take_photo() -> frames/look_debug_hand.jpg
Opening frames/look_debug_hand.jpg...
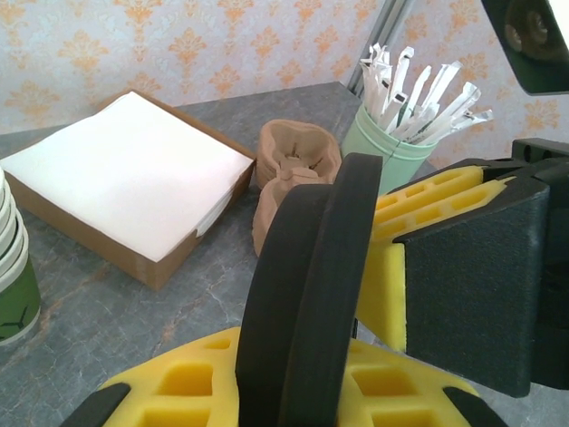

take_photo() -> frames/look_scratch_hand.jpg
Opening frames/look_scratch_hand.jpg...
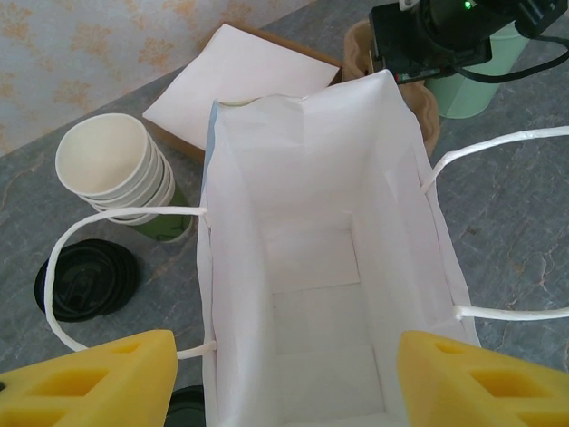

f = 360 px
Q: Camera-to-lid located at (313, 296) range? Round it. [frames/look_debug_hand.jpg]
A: 6 cm or so.
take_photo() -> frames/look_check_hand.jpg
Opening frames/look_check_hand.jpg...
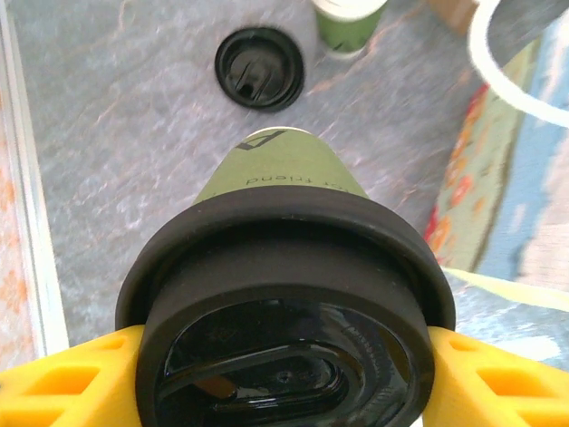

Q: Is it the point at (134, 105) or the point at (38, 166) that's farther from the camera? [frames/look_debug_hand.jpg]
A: The point at (134, 105) is more distant.
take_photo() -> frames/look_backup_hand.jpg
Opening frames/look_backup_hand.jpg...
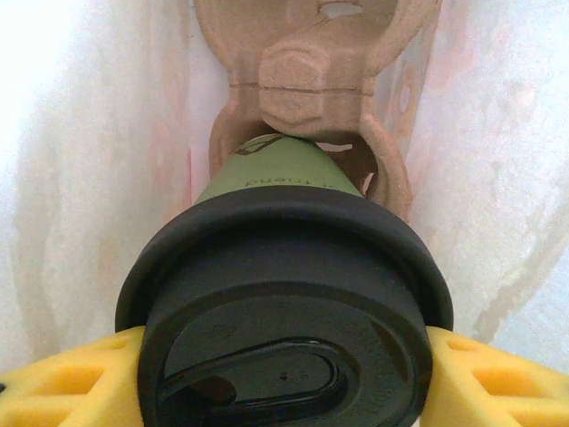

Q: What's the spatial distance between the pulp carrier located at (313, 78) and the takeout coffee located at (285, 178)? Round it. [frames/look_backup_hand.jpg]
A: It comes to 6 cm.
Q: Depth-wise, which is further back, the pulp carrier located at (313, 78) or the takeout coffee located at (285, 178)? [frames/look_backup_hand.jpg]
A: The pulp carrier sits farther back.
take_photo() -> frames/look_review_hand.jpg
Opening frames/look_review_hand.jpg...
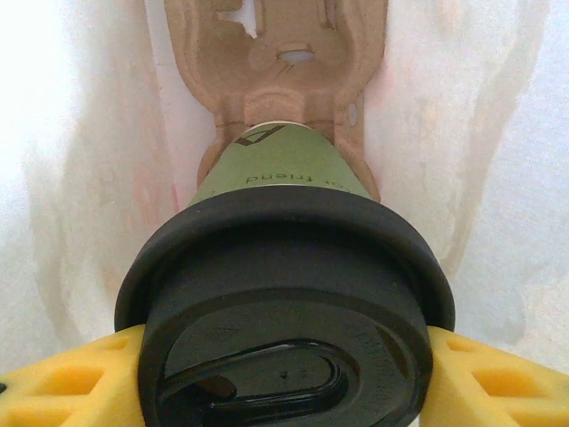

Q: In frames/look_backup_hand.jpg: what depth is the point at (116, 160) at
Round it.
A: It's about 21 cm away.
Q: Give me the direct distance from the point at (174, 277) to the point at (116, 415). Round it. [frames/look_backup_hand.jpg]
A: Roughly 3 cm.
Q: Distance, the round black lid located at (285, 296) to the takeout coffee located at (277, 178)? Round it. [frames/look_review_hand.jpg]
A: Around 4 cm.
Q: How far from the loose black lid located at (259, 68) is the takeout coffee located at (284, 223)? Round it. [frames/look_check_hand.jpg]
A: It's about 35 cm.
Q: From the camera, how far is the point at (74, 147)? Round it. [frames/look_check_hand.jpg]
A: It's 45 cm away.
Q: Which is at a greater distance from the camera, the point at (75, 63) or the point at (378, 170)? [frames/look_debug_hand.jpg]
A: Looks like the point at (75, 63).
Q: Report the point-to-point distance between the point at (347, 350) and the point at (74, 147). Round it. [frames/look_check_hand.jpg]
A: Somewhere around 49 cm.
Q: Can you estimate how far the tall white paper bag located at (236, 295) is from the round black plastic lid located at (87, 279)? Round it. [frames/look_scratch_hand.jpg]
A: That's roughly 27 cm.
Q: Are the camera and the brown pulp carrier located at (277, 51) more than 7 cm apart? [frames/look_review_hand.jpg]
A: Yes
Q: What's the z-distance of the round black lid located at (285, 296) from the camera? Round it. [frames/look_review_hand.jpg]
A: It's 6 cm away.
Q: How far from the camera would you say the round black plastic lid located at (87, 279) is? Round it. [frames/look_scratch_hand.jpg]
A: About 41 cm from the camera.
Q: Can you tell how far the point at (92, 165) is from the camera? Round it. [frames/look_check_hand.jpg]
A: Close to 45 cm.
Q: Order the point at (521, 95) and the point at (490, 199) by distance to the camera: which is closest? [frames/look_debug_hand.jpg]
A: The point at (490, 199) is the nearer one.
